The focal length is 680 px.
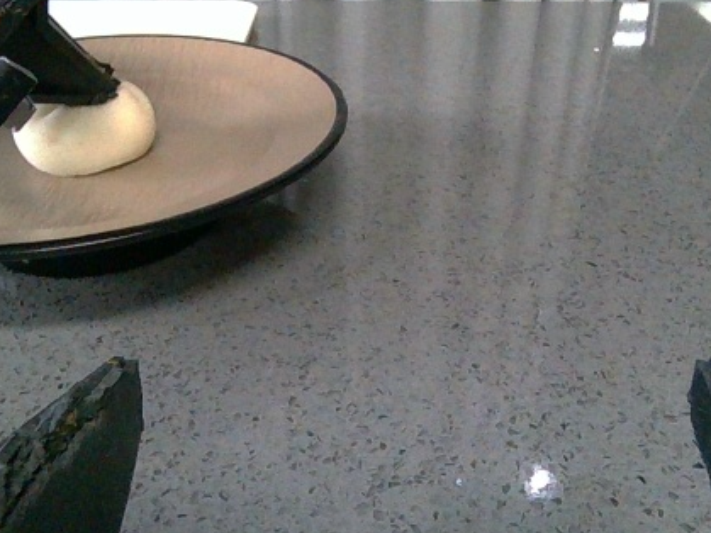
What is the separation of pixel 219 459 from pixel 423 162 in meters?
0.217

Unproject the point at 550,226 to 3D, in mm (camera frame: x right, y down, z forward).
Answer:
(89, -18, 309)

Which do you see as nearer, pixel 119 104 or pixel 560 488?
pixel 560 488

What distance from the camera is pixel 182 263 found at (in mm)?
280

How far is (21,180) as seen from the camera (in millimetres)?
292

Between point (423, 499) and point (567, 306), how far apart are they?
10.7cm

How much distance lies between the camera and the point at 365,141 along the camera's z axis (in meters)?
0.387

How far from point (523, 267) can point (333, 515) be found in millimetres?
140

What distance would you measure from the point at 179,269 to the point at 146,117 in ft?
0.239

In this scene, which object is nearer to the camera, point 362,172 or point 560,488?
point 560,488

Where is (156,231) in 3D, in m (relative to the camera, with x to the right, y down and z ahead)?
(-0.063, -0.011, 0.213)

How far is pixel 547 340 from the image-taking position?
0.793 ft

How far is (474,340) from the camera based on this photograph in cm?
24.1

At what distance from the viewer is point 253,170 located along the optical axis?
26.6cm

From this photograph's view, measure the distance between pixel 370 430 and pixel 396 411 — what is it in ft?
0.036

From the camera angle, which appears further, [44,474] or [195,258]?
[195,258]

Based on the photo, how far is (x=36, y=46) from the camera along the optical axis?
250 mm

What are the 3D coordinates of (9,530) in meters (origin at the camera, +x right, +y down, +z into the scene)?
(-0.035, 0.026, 0.068)

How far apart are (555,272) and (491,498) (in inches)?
4.64

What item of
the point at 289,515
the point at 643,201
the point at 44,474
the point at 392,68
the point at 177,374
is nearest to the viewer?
the point at 44,474

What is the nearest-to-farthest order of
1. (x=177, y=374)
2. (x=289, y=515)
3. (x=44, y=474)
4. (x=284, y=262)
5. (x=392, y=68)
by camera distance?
(x=44, y=474)
(x=289, y=515)
(x=177, y=374)
(x=284, y=262)
(x=392, y=68)

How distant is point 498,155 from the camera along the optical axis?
1.226 feet

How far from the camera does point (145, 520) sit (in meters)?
0.179
